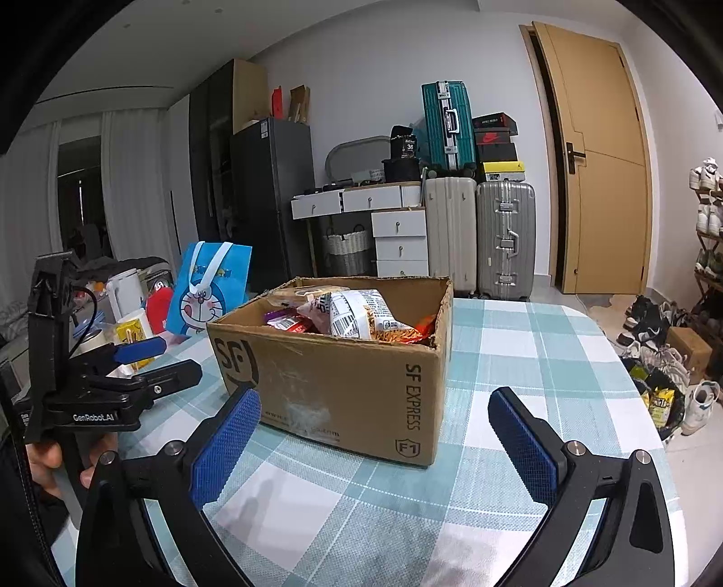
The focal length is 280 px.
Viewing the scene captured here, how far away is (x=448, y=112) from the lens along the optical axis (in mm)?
1427

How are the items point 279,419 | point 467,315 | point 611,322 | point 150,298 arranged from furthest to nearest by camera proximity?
point 611,322 → point 150,298 → point 467,315 → point 279,419

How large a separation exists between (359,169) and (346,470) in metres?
2.332

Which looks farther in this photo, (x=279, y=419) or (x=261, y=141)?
(x=261, y=141)

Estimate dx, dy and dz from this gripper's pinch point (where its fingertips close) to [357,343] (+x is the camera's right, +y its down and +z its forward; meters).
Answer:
(-0.012, -0.016, 0.048)

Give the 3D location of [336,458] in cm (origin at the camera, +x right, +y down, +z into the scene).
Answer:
(-3.4, 13.0, 22.2)

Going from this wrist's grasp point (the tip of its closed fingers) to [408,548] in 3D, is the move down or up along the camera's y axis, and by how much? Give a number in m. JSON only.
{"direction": "down", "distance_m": 0.124}

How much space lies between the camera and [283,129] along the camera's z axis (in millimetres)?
1887

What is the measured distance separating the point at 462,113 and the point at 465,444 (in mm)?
1929

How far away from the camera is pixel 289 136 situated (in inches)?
77.47

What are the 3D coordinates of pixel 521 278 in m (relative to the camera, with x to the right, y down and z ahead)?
(0.958, -0.220, 1.640)

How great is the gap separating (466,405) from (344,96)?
2659 millimetres

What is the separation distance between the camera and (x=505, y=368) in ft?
1.054

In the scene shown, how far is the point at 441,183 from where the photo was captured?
1.601 metres

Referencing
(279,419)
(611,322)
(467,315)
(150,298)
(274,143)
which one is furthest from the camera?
(274,143)

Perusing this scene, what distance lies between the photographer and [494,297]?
1.758m

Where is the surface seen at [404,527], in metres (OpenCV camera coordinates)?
(0.021, 0.153, 0.155)

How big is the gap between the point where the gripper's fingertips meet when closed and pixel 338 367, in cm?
6.2

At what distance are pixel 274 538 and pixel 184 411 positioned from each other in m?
0.222

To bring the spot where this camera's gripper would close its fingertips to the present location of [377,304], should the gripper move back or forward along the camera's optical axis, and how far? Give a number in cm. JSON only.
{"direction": "forward", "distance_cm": 10.3}

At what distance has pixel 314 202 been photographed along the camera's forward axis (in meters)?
2.012

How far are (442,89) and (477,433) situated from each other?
6.672ft

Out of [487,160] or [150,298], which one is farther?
[487,160]

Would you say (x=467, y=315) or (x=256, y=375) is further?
(x=467, y=315)

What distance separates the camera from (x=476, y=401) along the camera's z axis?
274 mm

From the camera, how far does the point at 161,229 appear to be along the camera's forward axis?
260.2 centimetres
